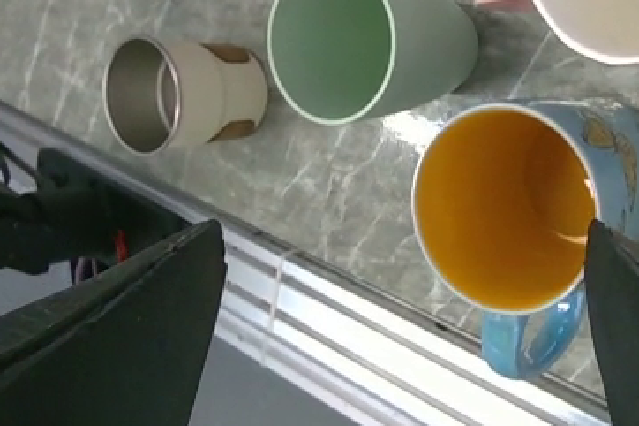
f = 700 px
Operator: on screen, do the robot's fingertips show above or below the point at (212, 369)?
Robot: above
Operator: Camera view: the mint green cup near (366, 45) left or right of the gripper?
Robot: left
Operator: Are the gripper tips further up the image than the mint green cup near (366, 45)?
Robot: no
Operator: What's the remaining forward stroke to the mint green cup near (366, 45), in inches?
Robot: around 8.3 inches
